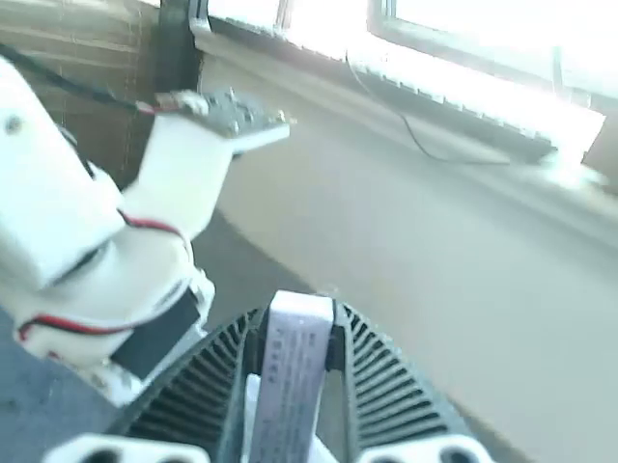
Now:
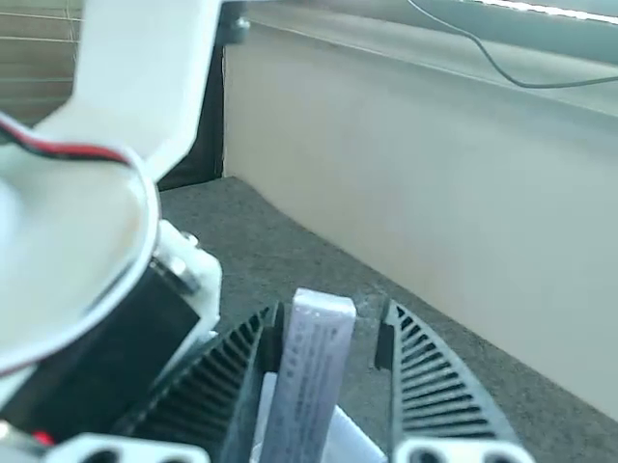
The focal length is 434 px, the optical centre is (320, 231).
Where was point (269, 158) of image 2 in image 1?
[228, 178]
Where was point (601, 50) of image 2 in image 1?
[489, 140]
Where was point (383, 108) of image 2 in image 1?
[331, 153]
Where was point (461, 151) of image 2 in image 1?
[387, 198]
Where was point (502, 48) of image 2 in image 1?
[420, 125]
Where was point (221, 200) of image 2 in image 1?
hidden
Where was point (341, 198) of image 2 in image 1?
[288, 222]
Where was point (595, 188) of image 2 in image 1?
[481, 241]
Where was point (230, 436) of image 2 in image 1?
on the gripper
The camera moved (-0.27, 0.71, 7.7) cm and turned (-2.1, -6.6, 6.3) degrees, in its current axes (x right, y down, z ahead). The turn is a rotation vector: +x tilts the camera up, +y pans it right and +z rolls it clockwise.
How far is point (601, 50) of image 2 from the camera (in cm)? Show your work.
Same point in image 1: (489, 140)
Lens distortion: small
Corrected for the turn = (489, 140) rotated by (2.1, 6.6, -6.3) degrees = (539, 96)
Shift in x = 539 − 601 = -62 px
Pixels from centre = 539 − 320 = 219 px
Depth = (focal length × move right − pixels from centre × move ahead) / shift = (434 × (-0.27) − 219 × 7.7) / (-62) = (-117.18 − 1686.3) / (-62) = -1803.48 / (-62) = 29.1 cm
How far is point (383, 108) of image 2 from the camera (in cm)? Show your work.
Same point in image 1: (331, 153)
Lens distortion: small
Corrected for the turn = (331, 153) rotated by (2.1, 6.6, -6.3) degrees = (372, 132)
Shift in y = 132 − 108 = 24 px
Pixels from centre = 132 − 231 = -99 px
Depth = (focal length × move down − pixels from centre × move ahead) / shift = (434 × 0.71 − (-99) × 7.7) / 24 = (308.14 − (-762.3)) / 24 = 1070.44 / 24 = 44.6 cm
